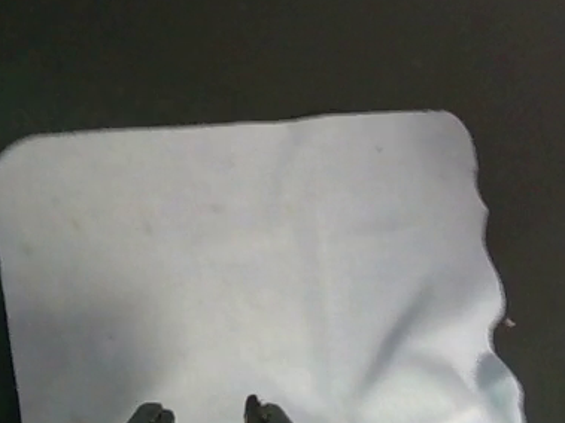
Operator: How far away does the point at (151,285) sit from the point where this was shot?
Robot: 11.3cm
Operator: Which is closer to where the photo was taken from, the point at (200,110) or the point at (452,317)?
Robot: the point at (200,110)
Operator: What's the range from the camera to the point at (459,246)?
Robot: 17.3cm
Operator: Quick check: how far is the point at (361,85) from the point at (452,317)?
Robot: 7.0cm
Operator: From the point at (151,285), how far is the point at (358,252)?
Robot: 5.7cm
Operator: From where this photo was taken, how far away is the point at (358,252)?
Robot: 14.8cm
